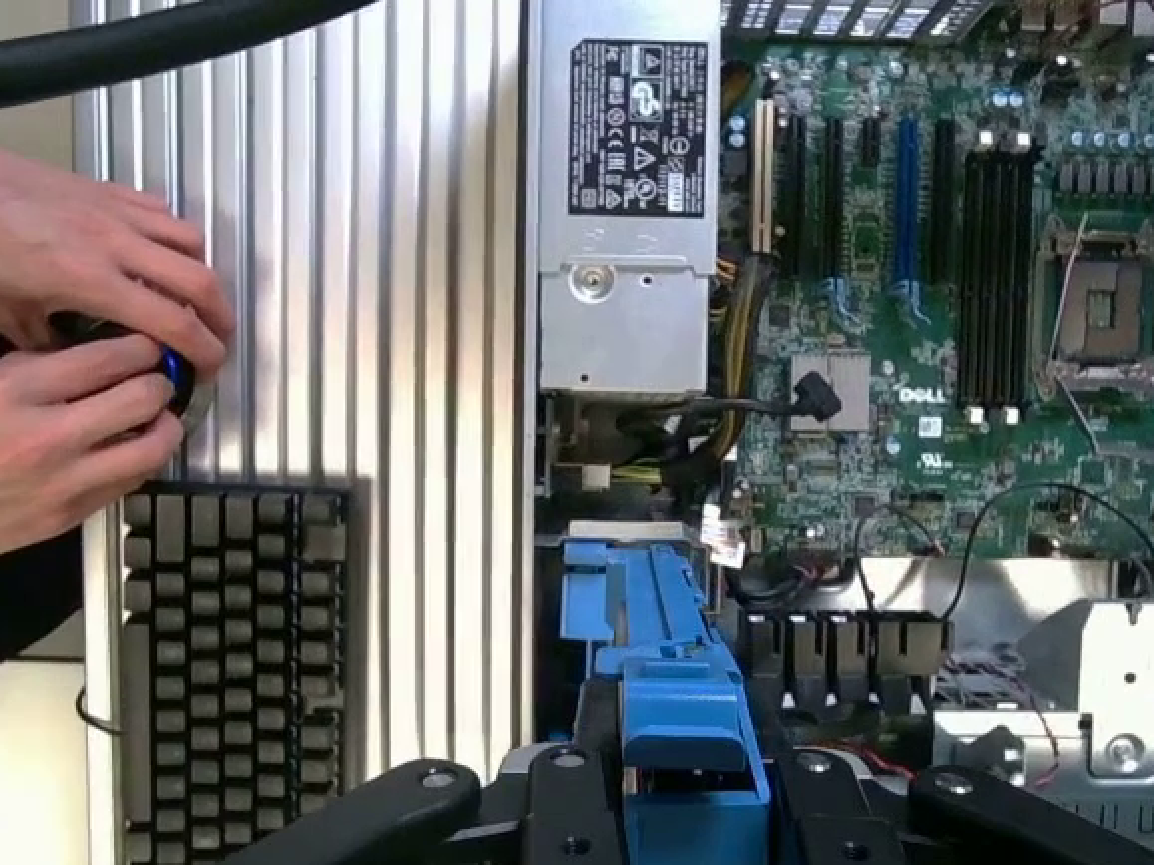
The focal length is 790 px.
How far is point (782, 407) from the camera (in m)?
0.364
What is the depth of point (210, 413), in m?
0.466
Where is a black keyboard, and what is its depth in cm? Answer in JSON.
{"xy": [230, 656], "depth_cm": 43.3}
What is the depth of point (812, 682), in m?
0.376
